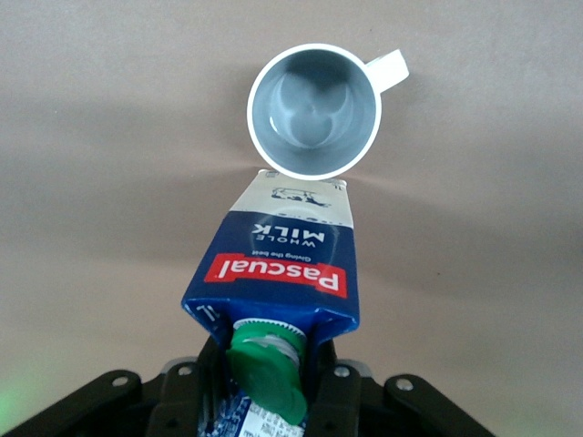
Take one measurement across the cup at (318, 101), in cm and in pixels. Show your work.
Physical span: about 8.0 cm
Edges: (281, 172), (346, 50)
Apparent span = sqrt((346 - 281)^2 + (172 - 50)^2) = 138 px
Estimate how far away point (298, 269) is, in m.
0.142
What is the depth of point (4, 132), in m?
0.326
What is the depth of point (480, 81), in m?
0.289
